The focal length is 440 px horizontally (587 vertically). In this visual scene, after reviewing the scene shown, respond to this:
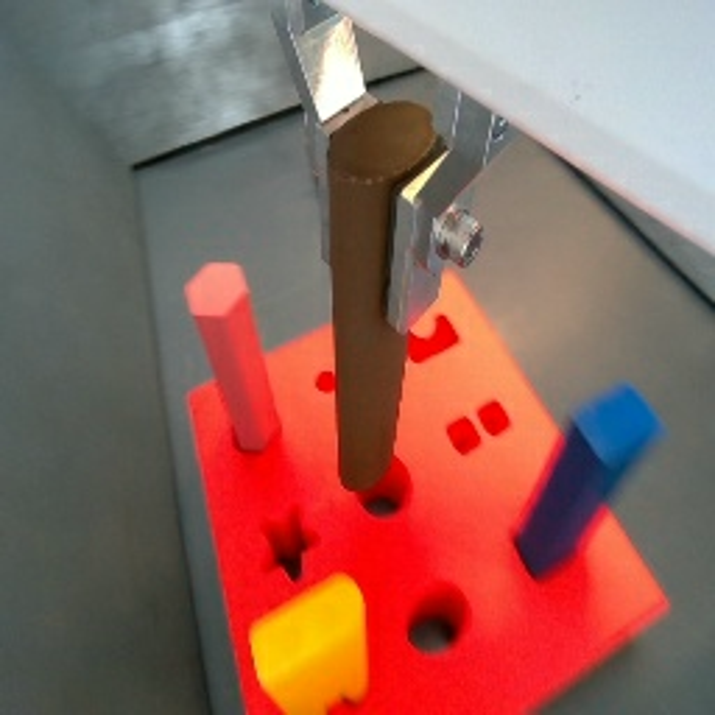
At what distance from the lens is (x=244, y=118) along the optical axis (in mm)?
591

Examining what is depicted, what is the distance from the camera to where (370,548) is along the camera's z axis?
0.265 meters

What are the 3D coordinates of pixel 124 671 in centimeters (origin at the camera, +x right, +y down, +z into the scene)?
(-12.6, 13.1, 24.3)

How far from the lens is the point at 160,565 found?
0.294 meters

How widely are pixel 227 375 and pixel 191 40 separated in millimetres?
469

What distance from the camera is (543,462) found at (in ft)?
0.938

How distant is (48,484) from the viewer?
0.269 m

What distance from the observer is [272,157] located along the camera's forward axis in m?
0.566

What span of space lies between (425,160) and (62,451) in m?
0.284

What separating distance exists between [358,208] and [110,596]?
0.246 metres

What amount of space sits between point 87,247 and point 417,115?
39.7 centimetres

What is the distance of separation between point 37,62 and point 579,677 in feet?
2.343

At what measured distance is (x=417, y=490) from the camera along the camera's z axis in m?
0.281

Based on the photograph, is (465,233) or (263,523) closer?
(465,233)

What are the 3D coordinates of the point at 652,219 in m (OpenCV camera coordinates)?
(0.316, -0.111, 0.452)

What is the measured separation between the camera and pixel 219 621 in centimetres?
29.4

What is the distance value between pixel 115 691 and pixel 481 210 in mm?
459

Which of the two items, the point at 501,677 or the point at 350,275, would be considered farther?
the point at 501,677

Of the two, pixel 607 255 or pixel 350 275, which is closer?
pixel 350 275

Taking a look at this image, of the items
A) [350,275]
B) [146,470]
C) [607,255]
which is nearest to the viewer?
[350,275]

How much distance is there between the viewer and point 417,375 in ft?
1.065

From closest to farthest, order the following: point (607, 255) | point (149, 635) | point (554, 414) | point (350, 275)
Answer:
point (350, 275) < point (149, 635) < point (554, 414) < point (607, 255)

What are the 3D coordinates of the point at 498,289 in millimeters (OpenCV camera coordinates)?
(148, -53, 432)
